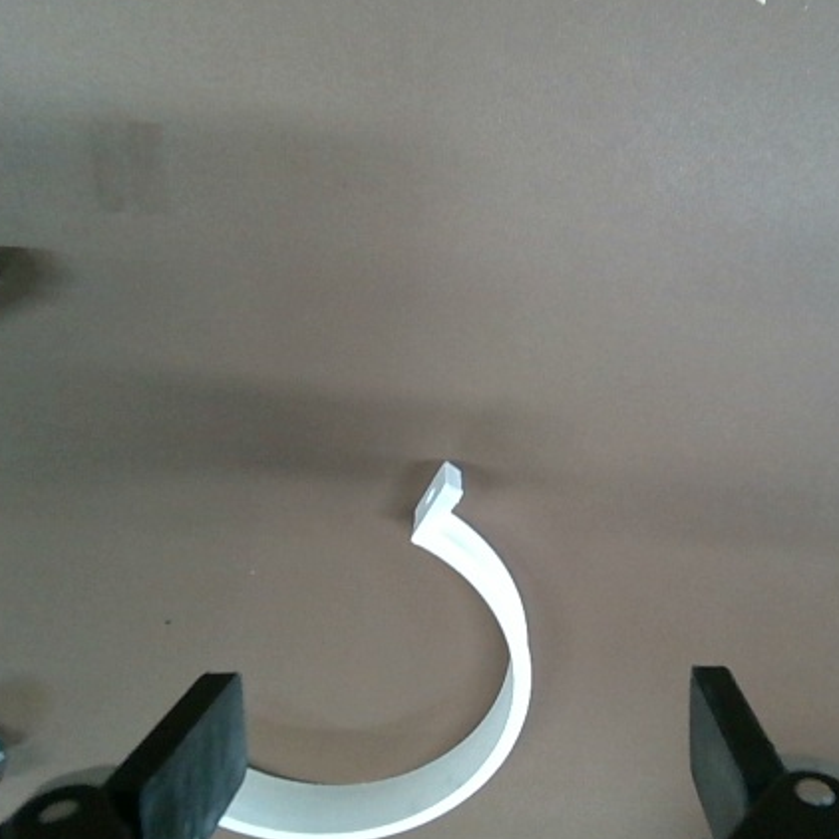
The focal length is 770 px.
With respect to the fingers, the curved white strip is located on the left.
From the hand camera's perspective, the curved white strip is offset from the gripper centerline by 13 centimetres down.
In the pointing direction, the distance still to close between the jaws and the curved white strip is 15 centimetres.
